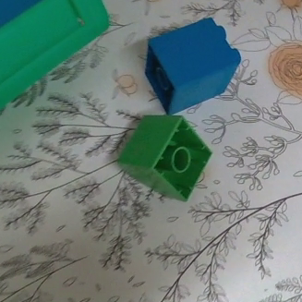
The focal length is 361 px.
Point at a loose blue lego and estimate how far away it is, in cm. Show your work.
Location: (191, 63)
Endpoints: (149, 82), (230, 47)
Size in pixels = √((230 − 149)² + (82 − 47)²) = 88 px
Real size ≈ 4.9 cm
Distance from the camera = focal length × real size ÷ size in pixels = 361 × 4.9 ÷ 88 = 20.1 cm
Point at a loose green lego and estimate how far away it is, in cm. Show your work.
Location: (165, 155)
Endpoints: (133, 132), (201, 172)
Size in pixels = √((201 − 133)² + (172 − 132)²) = 79 px
Real size ≈ 4.2 cm
Distance from the camera = focal length × real size ÷ size in pixels = 361 × 4.2 ÷ 79 = 19.2 cm
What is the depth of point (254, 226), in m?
0.19
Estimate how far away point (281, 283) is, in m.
0.18
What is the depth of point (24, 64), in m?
0.17
